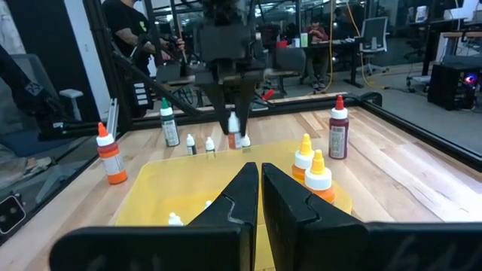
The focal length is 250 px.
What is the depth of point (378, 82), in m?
4.39
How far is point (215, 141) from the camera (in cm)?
62.1
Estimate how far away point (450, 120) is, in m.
2.68
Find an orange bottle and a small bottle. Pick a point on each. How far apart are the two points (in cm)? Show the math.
Orange bottle: pixel (318, 184), depth ≈ 24.9 cm
Small bottle: pixel (339, 120), depth ≈ 44.3 cm
Difference across the image ≈ 12.6 cm
Depth difference = 44.3 - 24.9 = 19.4 cm
Distance = sqrt(difference across the image^2 + depth difference^2) = sqrt(12.6^2 + 19.4^2) = 23.1 cm
